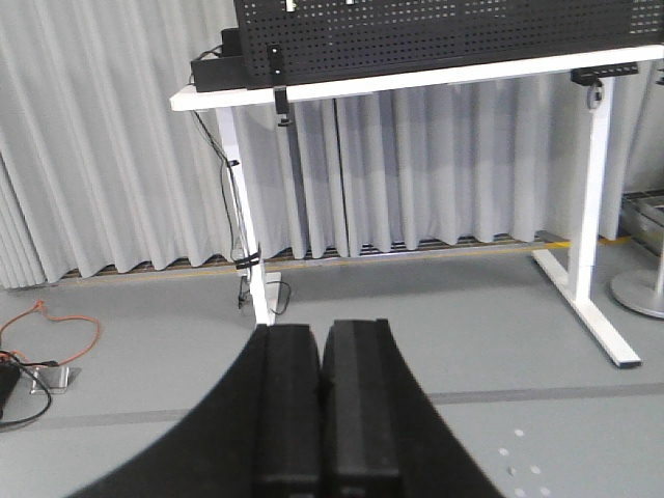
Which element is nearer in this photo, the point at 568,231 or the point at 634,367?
the point at 634,367

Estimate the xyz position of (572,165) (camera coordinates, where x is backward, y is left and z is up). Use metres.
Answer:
(-1.929, -0.947, 0.233)

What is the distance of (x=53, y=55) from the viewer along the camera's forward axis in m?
1.818

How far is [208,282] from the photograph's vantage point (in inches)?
80.87

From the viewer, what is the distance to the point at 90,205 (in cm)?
209.3

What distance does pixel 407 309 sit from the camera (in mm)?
1754

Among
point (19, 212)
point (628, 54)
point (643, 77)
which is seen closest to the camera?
point (628, 54)

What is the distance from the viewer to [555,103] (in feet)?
6.216

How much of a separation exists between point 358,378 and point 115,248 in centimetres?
220.8

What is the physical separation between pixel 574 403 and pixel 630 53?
83.9 cm

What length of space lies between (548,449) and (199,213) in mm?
1490

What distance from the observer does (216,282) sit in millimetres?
2047

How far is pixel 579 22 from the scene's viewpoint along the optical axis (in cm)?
111.2

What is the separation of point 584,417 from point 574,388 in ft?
0.339

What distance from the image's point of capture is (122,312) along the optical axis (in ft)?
6.296

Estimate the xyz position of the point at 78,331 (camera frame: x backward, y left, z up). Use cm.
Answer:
(-183.9, 86.3, -37.2)

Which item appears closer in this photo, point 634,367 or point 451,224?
point 634,367

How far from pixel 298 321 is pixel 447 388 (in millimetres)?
576

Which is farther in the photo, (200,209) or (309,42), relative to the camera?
(200,209)

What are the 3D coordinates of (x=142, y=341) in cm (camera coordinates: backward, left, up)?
(-173.7, 59.9, -38.8)

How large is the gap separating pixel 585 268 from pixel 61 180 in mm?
1922

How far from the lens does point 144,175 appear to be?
2030 millimetres

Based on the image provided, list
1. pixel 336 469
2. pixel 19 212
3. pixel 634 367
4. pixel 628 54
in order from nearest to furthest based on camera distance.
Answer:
1. pixel 336 469
2. pixel 628 54
3. pixel 634 367
4. pixel 19 212
